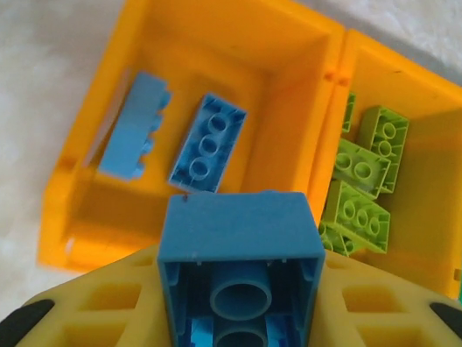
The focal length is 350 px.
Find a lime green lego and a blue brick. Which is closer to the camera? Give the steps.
Lime green lego: pixel (361, 167), depth ≈ 25.9 cm
Blue brick: pixel (241, 258), depth ≈ 6.6 cm
Compare the depths: 6.6 < 25.9
Closer: blue brick
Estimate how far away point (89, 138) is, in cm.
15.2
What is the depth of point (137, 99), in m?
0.204
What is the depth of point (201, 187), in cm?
22.6
